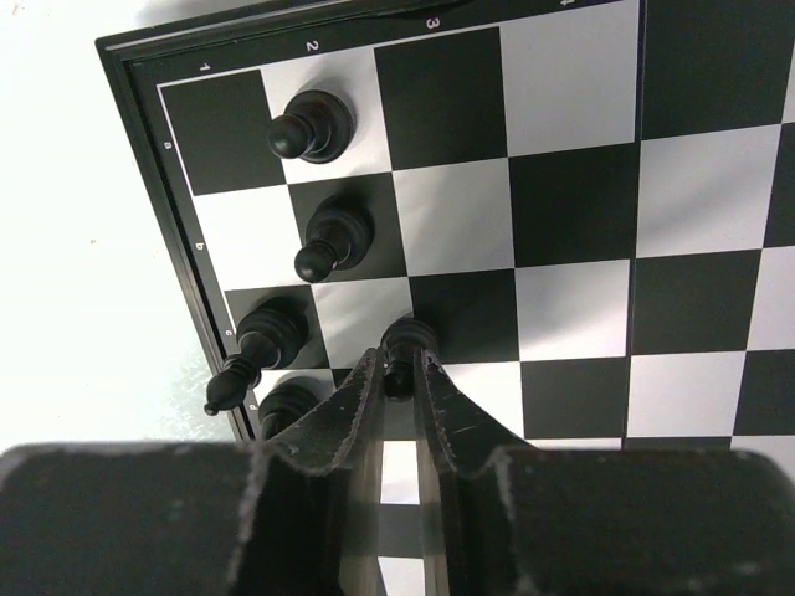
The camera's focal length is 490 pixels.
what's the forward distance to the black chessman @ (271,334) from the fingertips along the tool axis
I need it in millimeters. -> roughly 18mm
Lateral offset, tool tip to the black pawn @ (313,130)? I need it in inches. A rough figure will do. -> 1in left
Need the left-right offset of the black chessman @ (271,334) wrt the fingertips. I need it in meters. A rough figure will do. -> 0.05m left
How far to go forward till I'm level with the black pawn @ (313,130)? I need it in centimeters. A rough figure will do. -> roughly 4cm
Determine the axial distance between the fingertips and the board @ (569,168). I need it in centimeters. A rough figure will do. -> roughly 4cm
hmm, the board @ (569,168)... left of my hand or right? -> right
